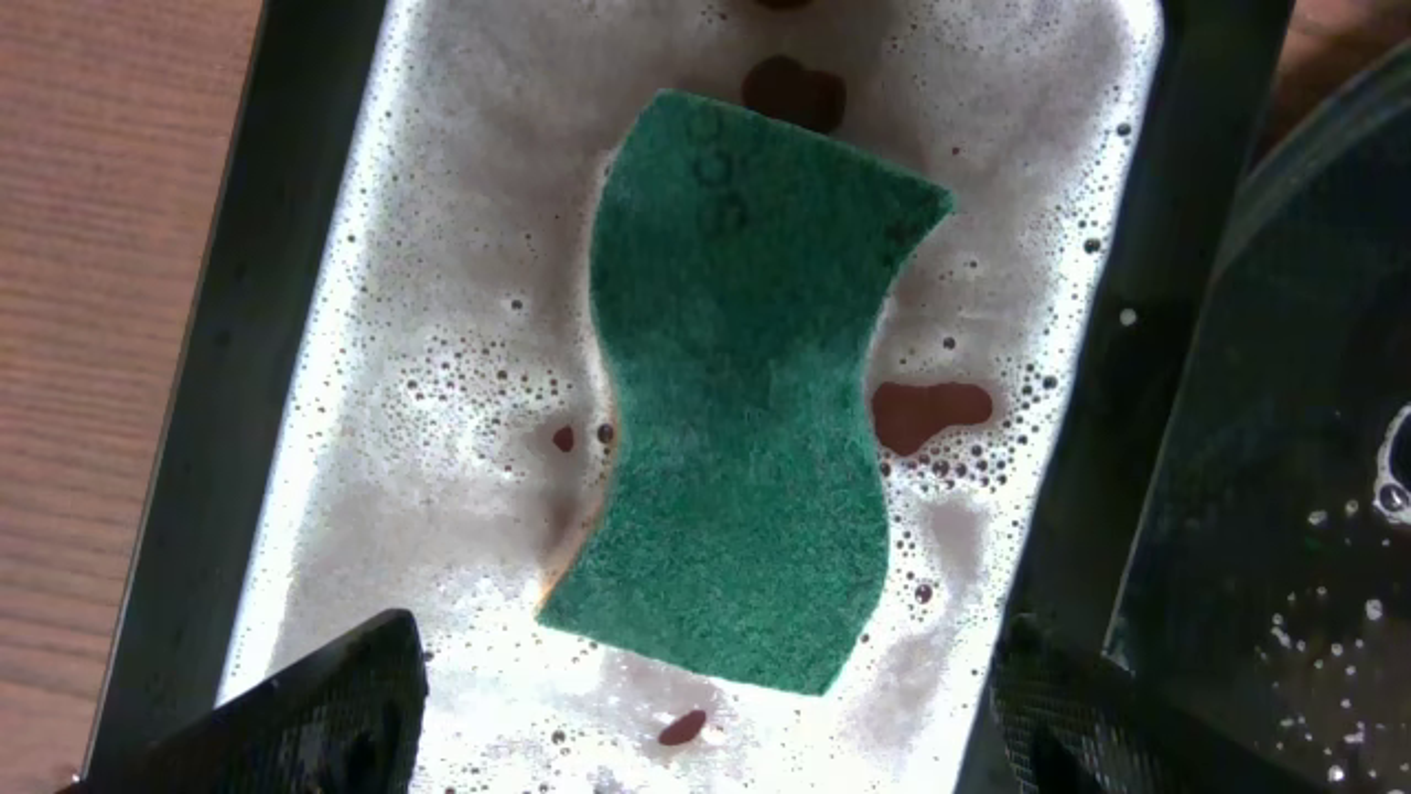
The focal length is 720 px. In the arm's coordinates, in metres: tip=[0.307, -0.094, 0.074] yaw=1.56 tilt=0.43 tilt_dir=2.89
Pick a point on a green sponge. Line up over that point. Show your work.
Green sponge: at (739, 398)
Going straight down, the gripper lands at: (677, 551)
Offset right in the image ≈ 0.013 m
Offset up in the image ≈ 0.032 m
Image right, in the arm's axes = (cos(yaw), sin(yaw)) = (cos(1.56), sin(1.56)) = (0.011, 1.000)
Image up, in the arm's axes = (-sin(yaw), cos(yaw)) = (-1.000, 0.011)
Move = offset right × image right + offset up × image up = 0.013 × (0.011, 1.000) + 0.032 × (-1.000, 0.011) = (-0.032, 0.013) m
Goal = tip + move = (0.307, -0.094) + (-0.032, 0.013) = (0.275, -0.081) m
Length of the move = √((-0.032)² + 0.013²) = 0.035 m
Lined up before moving (within 0.02 m)? 0.035 ≥ 0.02, so no
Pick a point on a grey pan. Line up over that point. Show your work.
Grey pan: at (331, 442)
Going straight down, the gripper lands at: (677, 551)
Offset right in the image ≈ -0.076 m
Offset up in the image ≈ 0.020 m
Image right, in the arm's axes = (cos(yaw), sin(yaw)) = (cos(1.56), sin(1.56)) = (0.011, 1.000)
Image up, in the arm's axes = (-sin(yaw), cos(yaw)) = (-1.000, 0.011)
Move = offset right × image right + offset up × image up = -0.076 × (0.011, 1.000) + 0.020 × (-1.000, 0.011) = (-0.021, -0.076) m
Goal = tip + move = (0.307, -0.094) + (-0.021, -0.076) = (0.286, -0.170) m
Length of the move = √((-0.021)² + (-0.076)²) = 0.079 m
Lined up before moving (within 0.02 m)? 0.079 ≥ 0.02, so no
